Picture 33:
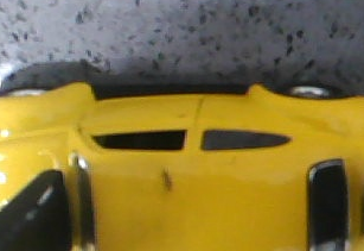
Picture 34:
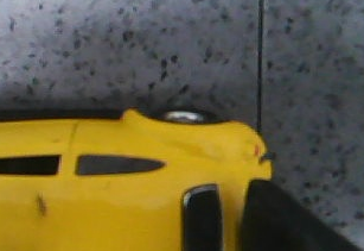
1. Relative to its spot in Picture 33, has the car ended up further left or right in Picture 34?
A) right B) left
B)
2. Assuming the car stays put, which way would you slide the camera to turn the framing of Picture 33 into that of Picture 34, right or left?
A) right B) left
A)
